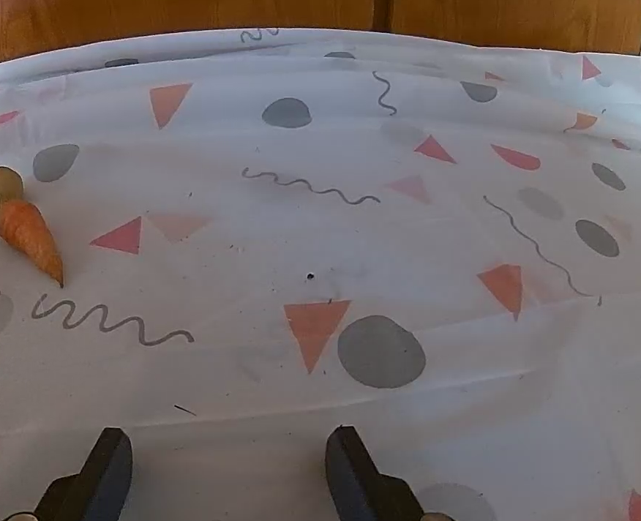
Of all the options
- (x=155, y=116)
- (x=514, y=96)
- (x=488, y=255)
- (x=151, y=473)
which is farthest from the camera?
(x=514, y=96)

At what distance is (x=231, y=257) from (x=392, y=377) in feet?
0.258

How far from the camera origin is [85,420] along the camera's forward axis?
114mm

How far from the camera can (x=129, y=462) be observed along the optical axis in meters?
0.100

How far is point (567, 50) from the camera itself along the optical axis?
1.423ft

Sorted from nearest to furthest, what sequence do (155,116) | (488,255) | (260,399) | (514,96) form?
1. (260,399)
2. (488,255)
3. (155,116)
4. (514,96)

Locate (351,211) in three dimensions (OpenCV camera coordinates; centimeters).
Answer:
(1.5, -2.3, 20.7)

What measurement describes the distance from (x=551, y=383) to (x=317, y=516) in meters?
0.097

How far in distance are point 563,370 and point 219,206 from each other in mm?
161

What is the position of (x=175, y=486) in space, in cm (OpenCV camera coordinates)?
(-3.7, 6.0, 10.4)

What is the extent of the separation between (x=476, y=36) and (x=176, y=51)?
0.300 m

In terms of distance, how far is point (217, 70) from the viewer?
325 millimetres

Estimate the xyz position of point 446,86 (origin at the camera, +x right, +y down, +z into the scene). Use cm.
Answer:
(8.8, -11.6, 27.9)

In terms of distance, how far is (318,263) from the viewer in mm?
177

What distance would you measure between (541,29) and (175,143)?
427mm

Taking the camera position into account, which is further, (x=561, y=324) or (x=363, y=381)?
(x=561, y=324)

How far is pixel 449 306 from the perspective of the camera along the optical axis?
0.167 m

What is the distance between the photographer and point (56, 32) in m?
0.324

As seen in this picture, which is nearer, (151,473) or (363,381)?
(151,473)

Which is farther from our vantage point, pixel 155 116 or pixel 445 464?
pixel 155 116

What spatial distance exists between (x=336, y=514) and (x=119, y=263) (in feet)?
0.411

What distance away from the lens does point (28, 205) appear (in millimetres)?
171

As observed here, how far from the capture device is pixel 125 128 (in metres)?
0.241
